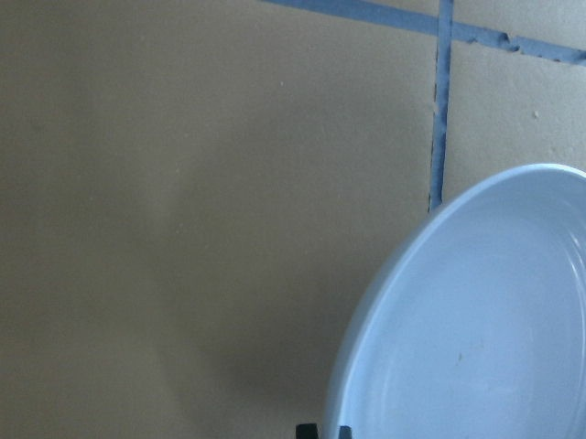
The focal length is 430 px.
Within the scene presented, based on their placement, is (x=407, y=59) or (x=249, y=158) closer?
(x=249, y=158)

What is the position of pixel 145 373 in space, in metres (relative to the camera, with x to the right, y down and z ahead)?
(-0.064, 0.066, 0.185)

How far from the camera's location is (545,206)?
8.04 inches

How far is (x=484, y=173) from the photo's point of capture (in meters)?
0.26

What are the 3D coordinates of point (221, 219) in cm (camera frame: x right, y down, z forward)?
(-3.3, -0.1, 19.2)

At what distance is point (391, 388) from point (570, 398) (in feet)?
0.38

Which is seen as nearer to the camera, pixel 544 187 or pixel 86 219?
pixel 86 219

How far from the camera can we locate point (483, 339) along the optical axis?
0.21m

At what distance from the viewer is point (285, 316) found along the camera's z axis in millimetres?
210

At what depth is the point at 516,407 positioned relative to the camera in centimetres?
22.0

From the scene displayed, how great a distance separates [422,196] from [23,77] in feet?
0.64

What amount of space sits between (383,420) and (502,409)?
0.231 feet

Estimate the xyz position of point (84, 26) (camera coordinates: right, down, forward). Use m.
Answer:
(-0.080, -0.075, 0.163)

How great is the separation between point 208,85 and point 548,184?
162 mm

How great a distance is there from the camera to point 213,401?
0.20m

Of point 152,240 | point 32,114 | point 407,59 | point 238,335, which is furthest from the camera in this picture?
point 407,59

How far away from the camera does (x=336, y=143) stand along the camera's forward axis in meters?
0.21

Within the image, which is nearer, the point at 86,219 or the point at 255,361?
the point at 86,219

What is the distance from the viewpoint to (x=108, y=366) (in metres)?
0.18

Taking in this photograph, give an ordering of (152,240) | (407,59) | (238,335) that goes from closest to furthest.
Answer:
1. (152,240)
2. (238,335)
3. (407,59)

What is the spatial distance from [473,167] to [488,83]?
0.05 m

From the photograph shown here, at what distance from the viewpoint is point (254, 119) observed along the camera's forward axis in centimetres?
19.4

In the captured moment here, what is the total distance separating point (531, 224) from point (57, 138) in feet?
0.70
